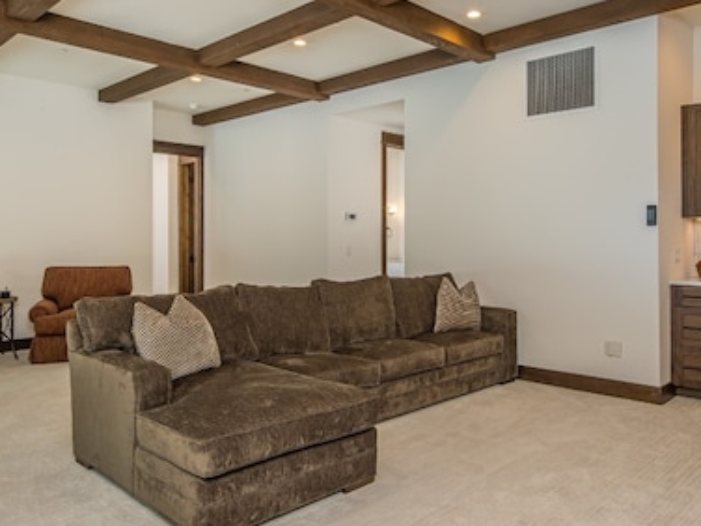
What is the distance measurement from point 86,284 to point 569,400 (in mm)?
5267

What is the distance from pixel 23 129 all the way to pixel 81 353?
4.92 meters

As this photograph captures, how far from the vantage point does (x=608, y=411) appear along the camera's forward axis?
4.30m

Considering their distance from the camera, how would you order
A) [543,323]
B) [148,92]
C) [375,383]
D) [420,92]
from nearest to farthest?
[375,383] → [543,323] → [420,92] → [148,92]

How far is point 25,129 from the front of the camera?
7328 mm

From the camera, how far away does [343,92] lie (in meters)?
7.10

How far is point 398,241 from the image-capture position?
34.5 ft

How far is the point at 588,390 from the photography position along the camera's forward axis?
4876mm

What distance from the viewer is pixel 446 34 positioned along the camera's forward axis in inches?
195

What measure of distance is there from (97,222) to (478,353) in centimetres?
524

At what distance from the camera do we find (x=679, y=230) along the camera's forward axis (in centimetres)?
482

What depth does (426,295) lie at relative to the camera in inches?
206

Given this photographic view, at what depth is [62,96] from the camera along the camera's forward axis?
7604mm

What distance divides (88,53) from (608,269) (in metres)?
5.23

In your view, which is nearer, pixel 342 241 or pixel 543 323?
pixel 543 323

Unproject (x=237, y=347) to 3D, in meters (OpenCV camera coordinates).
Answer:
(-0.69, 0.53, 3.91)

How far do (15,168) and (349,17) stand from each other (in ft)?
14.6

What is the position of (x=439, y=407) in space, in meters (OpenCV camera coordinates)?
(0.65, 1.05, 4.46)

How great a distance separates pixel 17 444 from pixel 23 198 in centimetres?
427

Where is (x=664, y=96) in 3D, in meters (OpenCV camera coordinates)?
(2.36, -1.25, 4.57)

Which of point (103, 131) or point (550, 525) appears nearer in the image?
point (550, 525)

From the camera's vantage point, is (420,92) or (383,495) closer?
(383,495)

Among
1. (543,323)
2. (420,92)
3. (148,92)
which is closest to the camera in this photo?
(543,323)
